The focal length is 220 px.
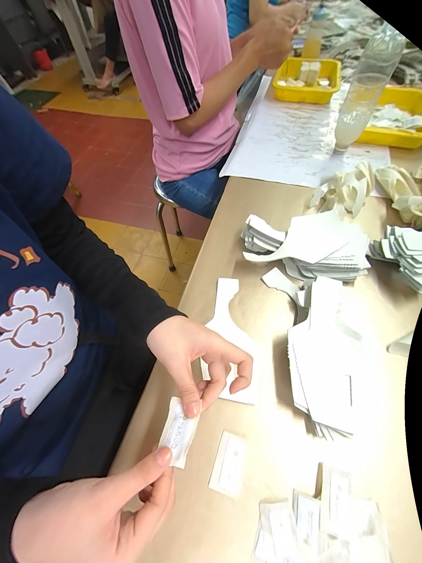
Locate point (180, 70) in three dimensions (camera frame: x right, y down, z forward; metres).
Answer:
(-0.066, -0.451, 0.462)

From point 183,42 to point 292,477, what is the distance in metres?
0.758

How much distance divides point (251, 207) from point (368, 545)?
19.48 inches

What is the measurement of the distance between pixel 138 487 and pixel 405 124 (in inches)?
32.97

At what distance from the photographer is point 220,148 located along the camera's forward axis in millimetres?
657

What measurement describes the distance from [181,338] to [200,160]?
624 millimetres

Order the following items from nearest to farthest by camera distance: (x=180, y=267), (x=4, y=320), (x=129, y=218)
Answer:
(x=4, y=320) → (x=180, y=267) → (x=129, y=218)

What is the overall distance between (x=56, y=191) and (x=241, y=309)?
11.60 inches

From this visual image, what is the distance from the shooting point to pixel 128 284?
26.6cm

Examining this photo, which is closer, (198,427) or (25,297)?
(25,297)

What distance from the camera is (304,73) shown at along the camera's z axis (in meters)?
0.616

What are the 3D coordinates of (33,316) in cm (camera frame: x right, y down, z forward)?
(-18.2, 3.6, 22.1)

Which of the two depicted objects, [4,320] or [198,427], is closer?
[4,320]

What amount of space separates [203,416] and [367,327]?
0.857ft

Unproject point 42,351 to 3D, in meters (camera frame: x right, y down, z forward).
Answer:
(-0.189, 0.078, 0.242)

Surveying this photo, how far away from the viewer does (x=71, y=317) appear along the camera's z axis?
0.875 feet

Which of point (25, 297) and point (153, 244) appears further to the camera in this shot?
point (153, 244)

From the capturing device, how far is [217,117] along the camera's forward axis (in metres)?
0.604

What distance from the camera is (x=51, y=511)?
16.4 centimetres

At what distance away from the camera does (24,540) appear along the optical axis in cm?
15.9

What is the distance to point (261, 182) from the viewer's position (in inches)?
19.46

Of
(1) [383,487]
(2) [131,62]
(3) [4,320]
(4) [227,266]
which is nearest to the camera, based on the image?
(3) [4,320]

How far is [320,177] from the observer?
48.2cm
